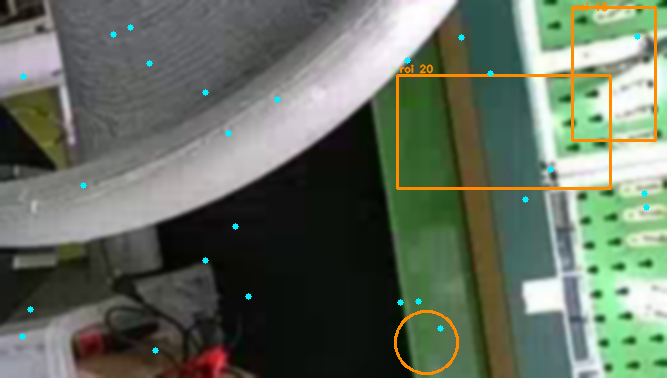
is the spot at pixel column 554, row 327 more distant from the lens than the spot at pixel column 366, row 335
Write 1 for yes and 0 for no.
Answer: 0
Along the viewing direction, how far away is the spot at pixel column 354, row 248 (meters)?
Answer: 1.24 metres.
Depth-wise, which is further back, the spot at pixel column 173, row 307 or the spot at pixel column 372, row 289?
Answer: The spot at pixel column 372, row 289.
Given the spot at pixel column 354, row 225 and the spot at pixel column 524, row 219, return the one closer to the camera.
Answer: The spot at pixel column 524, row 219.
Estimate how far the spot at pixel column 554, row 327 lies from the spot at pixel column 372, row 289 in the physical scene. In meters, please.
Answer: 0.92 metres.
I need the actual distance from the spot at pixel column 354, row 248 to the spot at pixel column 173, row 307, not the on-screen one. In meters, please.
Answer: 0.41 metres.
